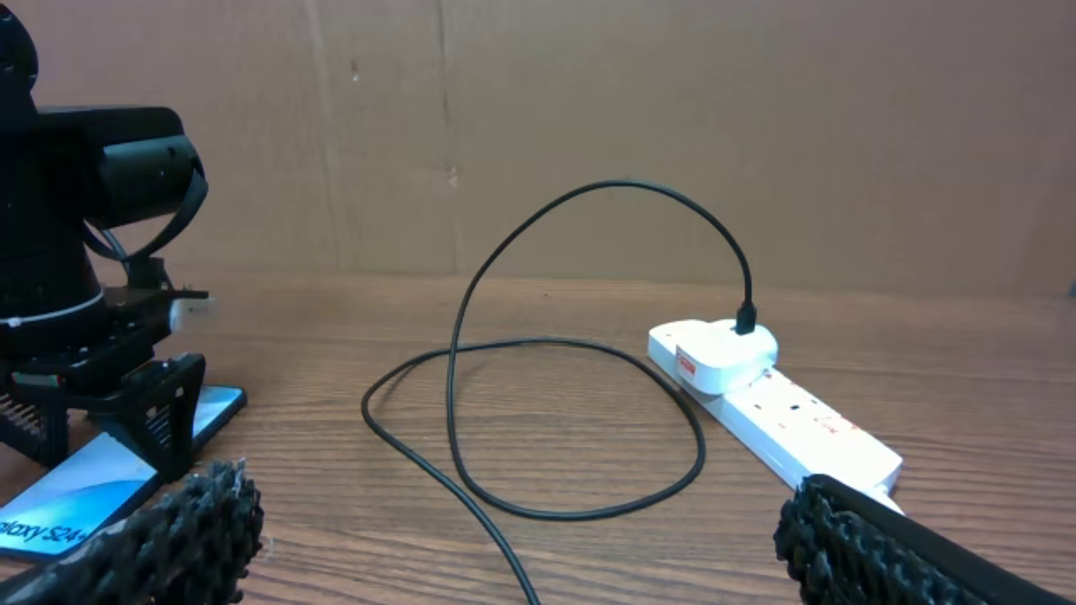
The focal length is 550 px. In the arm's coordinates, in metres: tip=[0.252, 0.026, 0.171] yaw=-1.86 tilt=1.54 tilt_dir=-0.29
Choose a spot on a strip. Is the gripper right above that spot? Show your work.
Strip: pixel (791, 422)
Spot straight below the gripper: below the picture
Error right in the picture: about 0.166 m
Error up in the picture: about 0.213 m
Picture right, in the arm's axes = (cos(yaw), sin(yaw)) = (cos(-1.86), sin(-1.86)) = (-0.285, -0.958)
Picture up, in the arm's axes = (-sin(yaw), cos(yaw)) = (0.958, -0.285)
Move = error right * picture right + error up * picture up = 0.166 * (-0.285, -0.958) + 0.213 * (0.958, -0.285) = (0.157, -0.220) m
Target = tip + move = (0.252, 0.026) + (0.157, -0.220) = (0.409, -0.194) m
Distance to move = sqrt(0.157^2 + (-0.220)^2) = 0.270 m
Lined up (within 0.02 m)? 0.270 >= 0.02, so no
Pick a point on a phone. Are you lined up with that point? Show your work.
Phone: pixel (76, 494)
Spot straight below the gripper: below the picture
Error right in the picture: about -0.282 m
Error up in the picture: about 0.173 m
Picture right, in the arm's axes = (cos(yaw), sin(yaw)) = (cos(-1.86), sin(-1.86)) = (-0.285, -0.958)
Picture up, in the arm's axes = (-sin(yaw), cos(yaw)) = (0.958, -0.285)
Move = error right * picture right + error up * picture up = -0.282 * (-0.285, -0.958) + 0.173 * (0.958, -0.285) = (0.246, 0.221) m
Target = tip + move = (0.252, 0.026) + (0.246, 0.221) = (0.498, 0.247) m
Distance to move = sqrt(0.246^2 + 0.221^2) = 0.331 m
Lined up (within 0.02 m)? 0.331 >= 0.02, so no
